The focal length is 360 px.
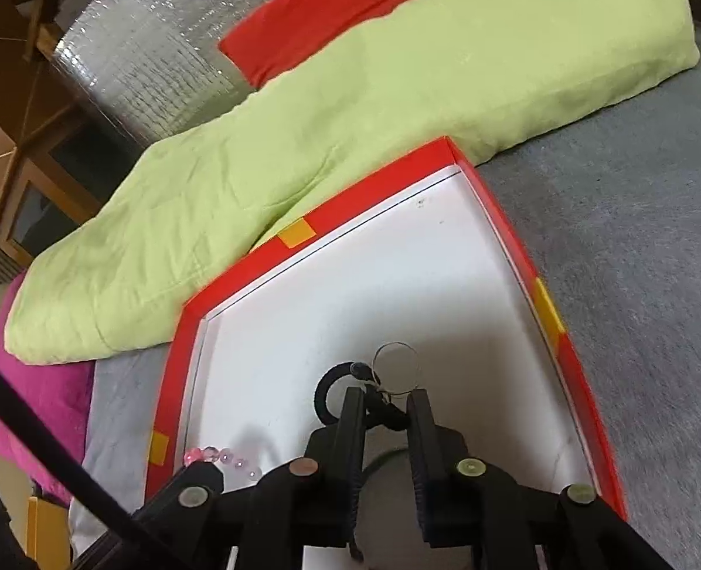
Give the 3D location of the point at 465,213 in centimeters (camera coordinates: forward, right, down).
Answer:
(19.8, 6.6, -4.2)

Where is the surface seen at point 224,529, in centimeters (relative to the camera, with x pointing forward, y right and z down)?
(6.5, -3.0, 5.5)

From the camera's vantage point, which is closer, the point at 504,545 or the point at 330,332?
the point at 504,545

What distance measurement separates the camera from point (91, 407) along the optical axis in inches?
15.82

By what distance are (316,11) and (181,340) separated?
0.62m

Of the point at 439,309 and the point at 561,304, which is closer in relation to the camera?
the point at 561,304

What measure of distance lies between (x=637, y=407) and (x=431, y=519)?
0.10 m

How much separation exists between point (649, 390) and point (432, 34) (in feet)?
0.89

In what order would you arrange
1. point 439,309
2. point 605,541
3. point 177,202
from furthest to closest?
point 177,202 → point 439,309 → point 605,541

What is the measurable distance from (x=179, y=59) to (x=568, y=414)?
92.9cm

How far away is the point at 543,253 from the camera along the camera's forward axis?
0.16 m

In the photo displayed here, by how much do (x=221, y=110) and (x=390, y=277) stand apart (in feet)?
2.57

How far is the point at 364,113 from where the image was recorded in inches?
9.53

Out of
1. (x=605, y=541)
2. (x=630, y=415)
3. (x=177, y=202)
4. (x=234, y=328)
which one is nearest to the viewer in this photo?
(x=605, y=541)

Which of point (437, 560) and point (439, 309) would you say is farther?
point (439, 309)

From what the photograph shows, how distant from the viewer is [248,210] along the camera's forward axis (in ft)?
0.87

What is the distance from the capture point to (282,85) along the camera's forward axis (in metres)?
0.29

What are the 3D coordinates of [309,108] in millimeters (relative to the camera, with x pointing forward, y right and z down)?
(260, -34, -140)

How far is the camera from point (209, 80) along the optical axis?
70.6cm

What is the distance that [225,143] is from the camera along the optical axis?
0.30 meters

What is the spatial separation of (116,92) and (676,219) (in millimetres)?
1036

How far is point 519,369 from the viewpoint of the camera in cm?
13.2

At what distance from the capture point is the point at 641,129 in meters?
0.16
